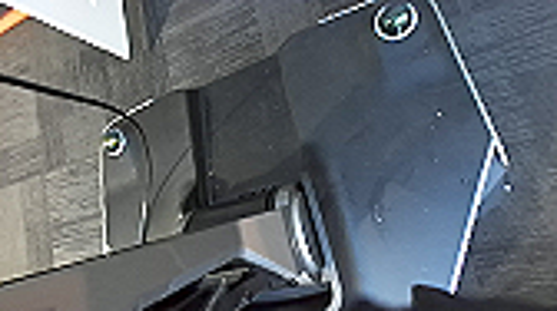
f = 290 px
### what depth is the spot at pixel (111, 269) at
15.0 centimeters

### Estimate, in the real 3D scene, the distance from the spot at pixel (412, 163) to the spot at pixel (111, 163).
54.7 centimeters

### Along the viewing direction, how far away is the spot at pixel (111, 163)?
58.2 centimeters

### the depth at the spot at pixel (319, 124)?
43.1 centimeters

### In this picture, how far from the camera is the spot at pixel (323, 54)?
44.9 centimeters

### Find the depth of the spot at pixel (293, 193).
36.2 centimeters

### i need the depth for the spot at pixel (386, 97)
40.0 centimeters

